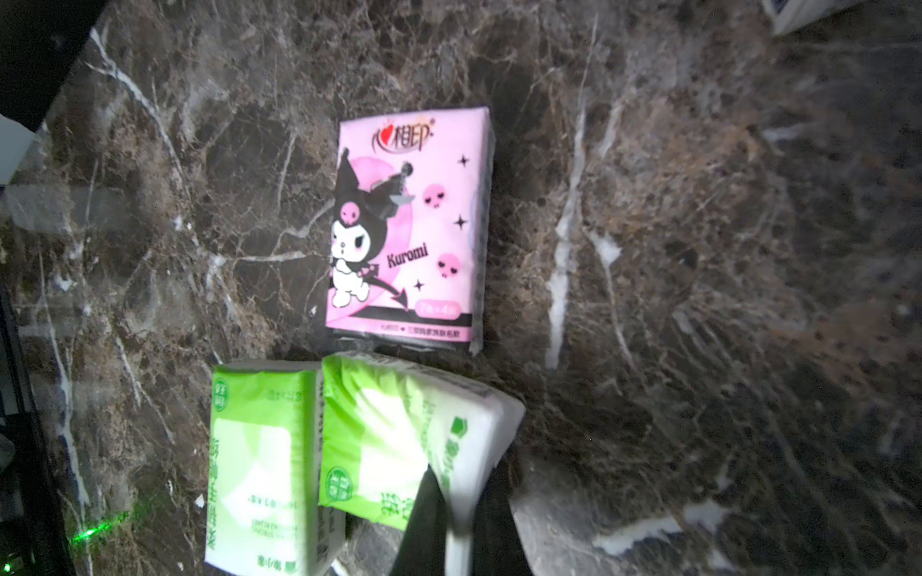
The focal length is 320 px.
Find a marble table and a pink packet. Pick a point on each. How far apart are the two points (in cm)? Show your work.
Marble table: at (699, 249), depth ≈ 9.9 cm
Pink packet: at (408, 224), depth ≈ 10.2 cm
Gap in the image plane ≈ 9.0 cm
Depth gap = 10.2 − 9.9 = 0.3 cm
Straight-line distance = √(gap in the image plane² + depth gap²) = √(9.0² + 0.3²) = 9.0 cm
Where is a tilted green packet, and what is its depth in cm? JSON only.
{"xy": [395, 429], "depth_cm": 9.4}
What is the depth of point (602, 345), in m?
0.11
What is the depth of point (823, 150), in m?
0.09
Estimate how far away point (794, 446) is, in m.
0.09
